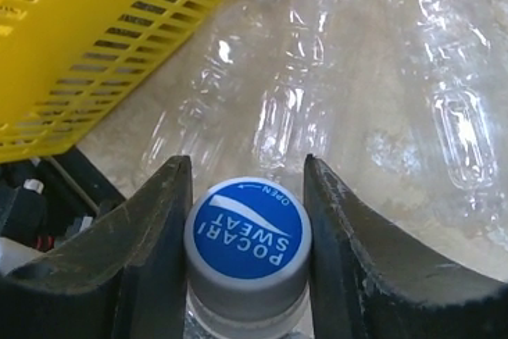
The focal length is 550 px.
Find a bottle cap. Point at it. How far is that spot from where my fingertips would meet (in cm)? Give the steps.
Where the fingertips would meet: at (248, 168), depth: about 14.9 cm
Bottle cap: at (247, 229), depth: about 12.0 cm
Ahead = object depth - fingertip depth = 12.0 - 14.9 = -2.9 cm
Right of the fingertips: about 0.0 cm
Down from the fingertips: about 1.0 cm
Total distance = sqrt(ahead^2 + right^2 + down^2) = sqrt((-2.9)^2 + 0.0^2 + 1.0^2) = 3.1 cm
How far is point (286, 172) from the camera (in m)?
0.444
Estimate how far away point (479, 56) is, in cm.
37.9
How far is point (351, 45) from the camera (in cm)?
42.5
